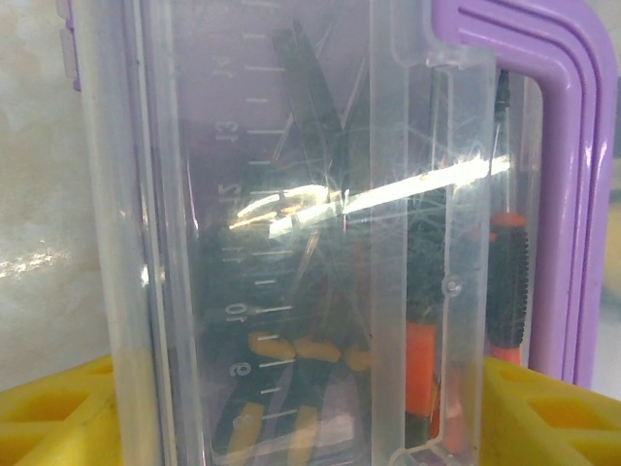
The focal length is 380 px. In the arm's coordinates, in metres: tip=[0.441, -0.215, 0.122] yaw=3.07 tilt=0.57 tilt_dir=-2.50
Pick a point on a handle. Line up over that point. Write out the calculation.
Handle: pixel (572, 146)
Spot straight below the gripper: (307, 375)
Offset right in the picture ~ 0.062 m
Offset up in the picture ~ 0.057 m
Picture right, in the arm's axes = (cos(yaw), sin(yaw)) = (cos(3.07), sin(3.07)) = (-0.997, 0.072)
Picture up, in the arm's axes = (-sin(yaw), cos(yaw)) = (-0.072, -0.997)
Move = offset right * picture right + offset up * picture up = 0.062 * (-0.997, 0.072) + 0.057 * (-0.072, -0.997) = (-0.066, -0.052) m
Goal = tip + move = (0.441, -0.215) + (-0.066, -0.052) = (0.375, -0.267) m
Distance to move = sqrt((-0.066)**2 + (-0.052)**2) = 0.084 m
Already lined up (within 0.02 m)? 0.084 >= 0.02, so no
